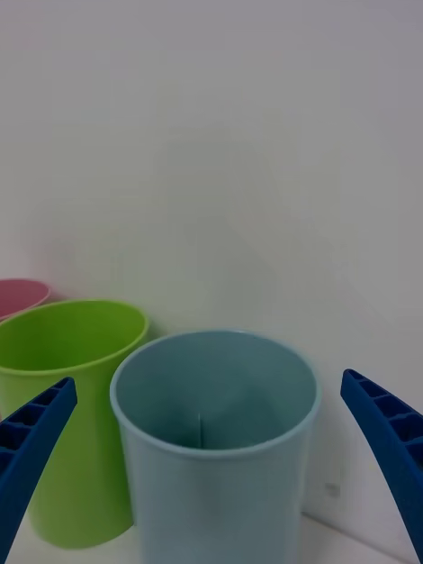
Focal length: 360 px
depth from camera for the spot at x=301, y=235
(Unit: cm) -> 31.5 centimeters
which of the spot at x=85, y=260 and the spot at x=226, y=440 does the camera see from farther away -> the spot at x=85, y=260
Is the spot at x=211, y=389 located more distant from the camera compared to the spot at x=365, y=188? -> yes
Can you tell how far the spot at x=338, y=80 is from the camera (cm)? -> 26.8 centimeters
How far off is the spot at x=338, y=80 from the spot at x=85, y=260 (cm)? -> 34.8 centimeters
Based on this photo, what's the distance between the spot at x=365, y=188 and the spot at x=226, y=440 (cm)? -> 28.5 centimeters
